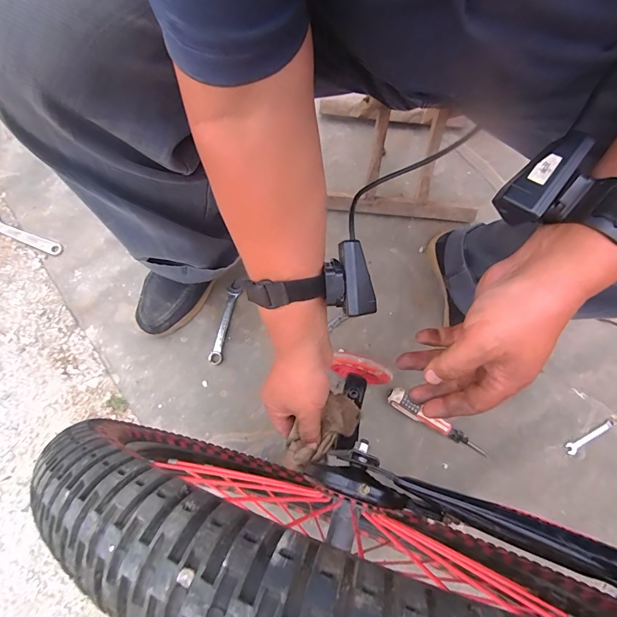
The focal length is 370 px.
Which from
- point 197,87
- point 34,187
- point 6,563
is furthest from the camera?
point 34,187

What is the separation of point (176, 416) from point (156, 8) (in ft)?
1.810

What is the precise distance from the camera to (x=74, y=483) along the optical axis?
0.569ft

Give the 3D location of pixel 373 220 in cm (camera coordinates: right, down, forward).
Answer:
(12.9, -17.5, 73.4)

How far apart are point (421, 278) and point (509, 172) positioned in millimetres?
313

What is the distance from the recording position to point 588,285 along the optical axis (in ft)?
0.830

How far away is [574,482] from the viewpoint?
1.968 feet

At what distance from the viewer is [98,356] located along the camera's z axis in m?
0.642

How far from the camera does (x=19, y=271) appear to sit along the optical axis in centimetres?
69.7

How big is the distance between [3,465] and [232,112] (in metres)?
0.667

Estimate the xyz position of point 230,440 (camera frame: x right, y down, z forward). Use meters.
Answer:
(-0.128, 0.216, 0.606)

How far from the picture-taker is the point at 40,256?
705 mm

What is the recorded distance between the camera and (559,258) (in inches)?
9.98

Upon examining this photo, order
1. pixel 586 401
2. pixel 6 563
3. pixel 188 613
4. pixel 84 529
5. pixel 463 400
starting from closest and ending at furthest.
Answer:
1. pixel 188 613
2. pixel 84 529
3. pixel 463 400
4. pixel 6 563
5. pixel 586 401

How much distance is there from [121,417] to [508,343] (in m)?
0.595

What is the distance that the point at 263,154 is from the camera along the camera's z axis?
261 millimetres

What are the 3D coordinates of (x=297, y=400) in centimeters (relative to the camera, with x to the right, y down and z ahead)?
(-1.1, 9.2, 36.7)

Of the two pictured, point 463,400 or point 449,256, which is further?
point 449,256

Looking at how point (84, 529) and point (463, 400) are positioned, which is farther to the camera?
point (463, 400)

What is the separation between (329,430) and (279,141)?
29.6 centimetres

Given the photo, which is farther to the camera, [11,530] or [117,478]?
[11,530]

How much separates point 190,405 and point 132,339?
159 millimetres

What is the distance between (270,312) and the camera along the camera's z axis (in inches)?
13.11
